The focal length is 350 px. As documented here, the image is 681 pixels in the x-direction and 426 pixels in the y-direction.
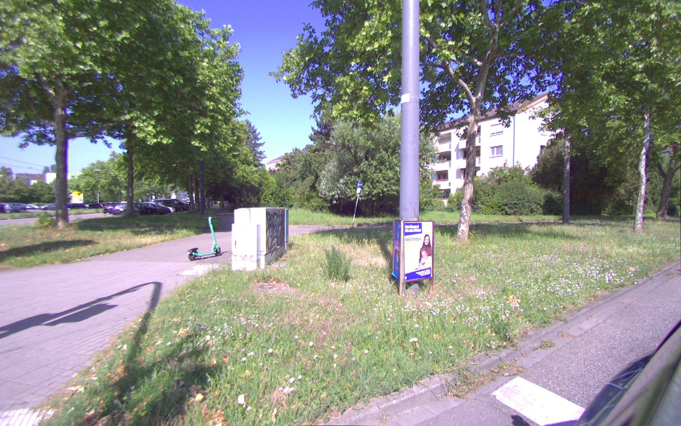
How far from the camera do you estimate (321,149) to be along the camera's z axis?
3683 centimetres

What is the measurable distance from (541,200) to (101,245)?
38.2 metres

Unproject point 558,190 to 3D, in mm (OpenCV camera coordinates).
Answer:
(24102, -1948, 38160)

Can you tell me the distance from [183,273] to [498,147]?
49.4m

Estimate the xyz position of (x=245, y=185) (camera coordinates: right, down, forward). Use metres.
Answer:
(-11.27, -2.74, 43.66)

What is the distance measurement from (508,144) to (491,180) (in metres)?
11.1

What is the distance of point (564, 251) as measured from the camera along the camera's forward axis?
961cm

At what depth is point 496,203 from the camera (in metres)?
34.6

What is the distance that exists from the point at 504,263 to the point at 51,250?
530 inches

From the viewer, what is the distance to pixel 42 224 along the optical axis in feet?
48.2

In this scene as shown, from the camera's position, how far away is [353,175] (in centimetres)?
3004

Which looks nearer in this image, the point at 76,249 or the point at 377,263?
the point at 377,263

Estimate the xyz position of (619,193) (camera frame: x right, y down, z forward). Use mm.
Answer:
(36164, -1888, 44976)

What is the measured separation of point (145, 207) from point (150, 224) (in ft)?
52.2

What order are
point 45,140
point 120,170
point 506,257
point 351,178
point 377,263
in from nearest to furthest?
point 377,263, point 506,257, point 45,140, point 351,178, point 120,170

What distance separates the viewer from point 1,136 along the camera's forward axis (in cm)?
2057

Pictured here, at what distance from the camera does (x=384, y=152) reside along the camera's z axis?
27.3 meters

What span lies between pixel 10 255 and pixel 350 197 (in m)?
24.1

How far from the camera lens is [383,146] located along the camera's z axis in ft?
94.7

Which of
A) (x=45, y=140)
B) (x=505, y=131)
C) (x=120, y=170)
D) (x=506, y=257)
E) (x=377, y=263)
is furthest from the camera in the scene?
(x=505, y=131)

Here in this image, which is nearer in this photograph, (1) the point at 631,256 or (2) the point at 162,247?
(1) the point at 631,256

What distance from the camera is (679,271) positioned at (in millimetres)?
8489

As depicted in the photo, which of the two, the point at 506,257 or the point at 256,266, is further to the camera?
the point at 506,257
